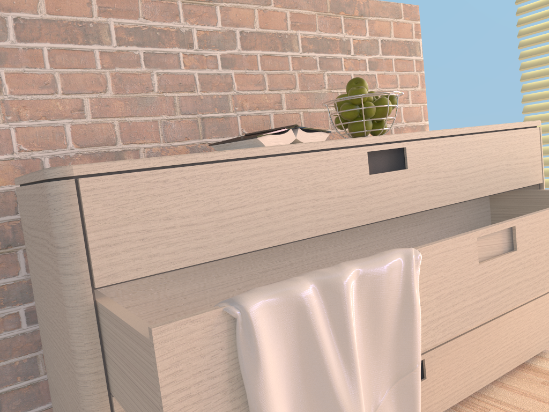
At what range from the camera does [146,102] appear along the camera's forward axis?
1107 millimetres

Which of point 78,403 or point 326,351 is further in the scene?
point 78,403

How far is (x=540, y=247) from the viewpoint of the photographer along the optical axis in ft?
2.68

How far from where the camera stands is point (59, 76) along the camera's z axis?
100 centimetres

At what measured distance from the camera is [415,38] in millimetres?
1622

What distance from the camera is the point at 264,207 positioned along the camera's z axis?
0.75 m

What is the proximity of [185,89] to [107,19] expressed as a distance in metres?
0.23

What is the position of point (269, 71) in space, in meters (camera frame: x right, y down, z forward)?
(-0.01, -0.37, 1.30)

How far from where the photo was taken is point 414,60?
1.62 meters

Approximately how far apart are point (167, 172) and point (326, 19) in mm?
945

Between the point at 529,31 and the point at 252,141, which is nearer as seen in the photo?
the point at 252,141

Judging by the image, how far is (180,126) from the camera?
3.79 feet

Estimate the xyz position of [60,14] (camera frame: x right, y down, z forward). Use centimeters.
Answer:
(-45, -40, 100)

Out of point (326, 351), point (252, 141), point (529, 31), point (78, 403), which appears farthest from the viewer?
point (529, 31)

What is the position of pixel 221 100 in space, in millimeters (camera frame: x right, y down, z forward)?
(-136, -269, 1215)

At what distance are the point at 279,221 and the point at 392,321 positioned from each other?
249 millimetres

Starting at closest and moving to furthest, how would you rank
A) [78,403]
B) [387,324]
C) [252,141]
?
[387,324]
[78,403]
[252,141]

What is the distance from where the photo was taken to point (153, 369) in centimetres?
45

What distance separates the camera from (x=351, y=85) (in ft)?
3.85

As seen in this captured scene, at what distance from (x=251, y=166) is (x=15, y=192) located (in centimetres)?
54

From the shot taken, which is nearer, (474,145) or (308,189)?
(308,189)

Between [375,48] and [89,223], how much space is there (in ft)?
3.90

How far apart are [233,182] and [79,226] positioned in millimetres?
229
